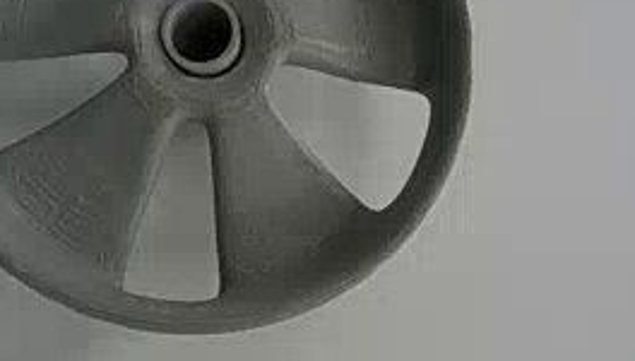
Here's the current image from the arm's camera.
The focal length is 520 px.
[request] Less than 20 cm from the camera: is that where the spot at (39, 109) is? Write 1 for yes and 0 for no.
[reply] 0
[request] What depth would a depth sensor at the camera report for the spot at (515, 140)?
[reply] approximately 37.7 cm
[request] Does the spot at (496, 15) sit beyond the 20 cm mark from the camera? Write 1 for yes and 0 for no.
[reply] 1
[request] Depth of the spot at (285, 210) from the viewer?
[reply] approximately 27.1 cm
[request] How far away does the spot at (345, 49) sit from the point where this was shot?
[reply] approximately 28.2 cm
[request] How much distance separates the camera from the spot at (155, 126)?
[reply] approximately 24.2 cm
